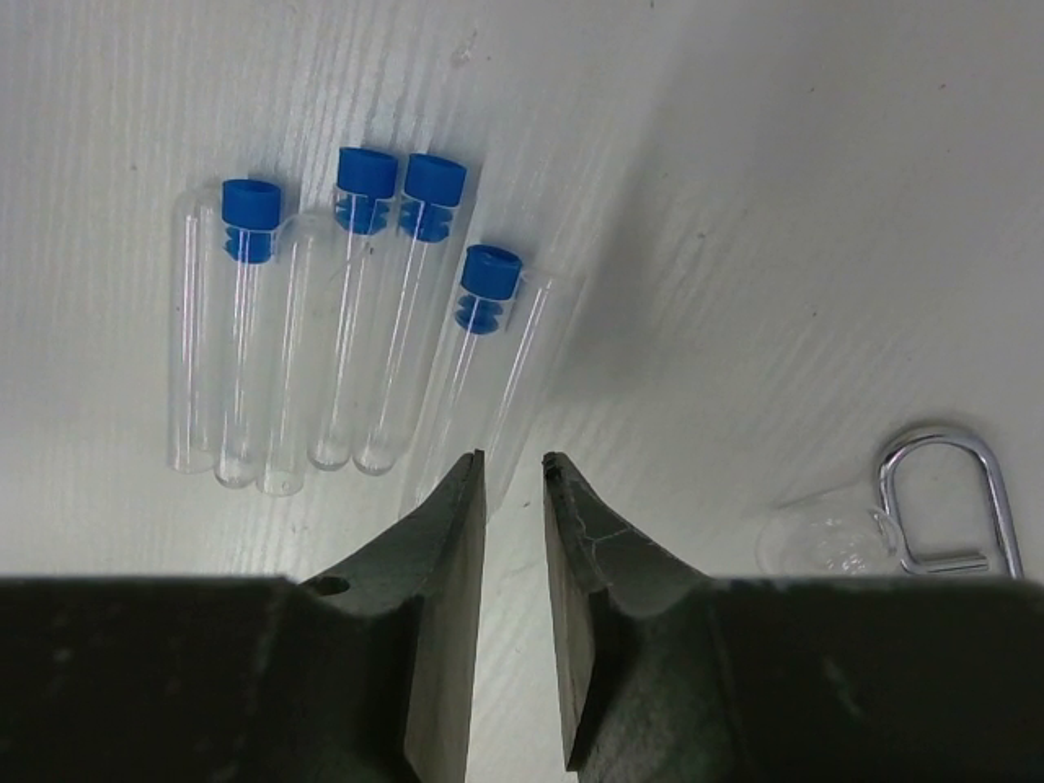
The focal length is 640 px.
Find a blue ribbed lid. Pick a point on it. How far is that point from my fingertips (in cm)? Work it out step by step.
Where the fingertips would meet: at (514, 465), depth: about 14.9 cm
Blue ribbed lid: at (252, 203), depth: about 14.2 cm
Forward = object depth - fingertip depth = 14.2 - 14.9 = -0.7 cm
Right of the fingertips: about -5.9 cm
Down from the fingertips: about -6.0 cm
Straight-line distance = sqrt(forward^2 + right^2 + down^2) = sqrt((-0.7)^2 + (-5.9)^2 + (-6.0)^2) = 8.4 cm
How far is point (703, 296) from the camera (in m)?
0.153
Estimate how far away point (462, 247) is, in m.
0.151
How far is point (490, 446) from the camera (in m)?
0.174
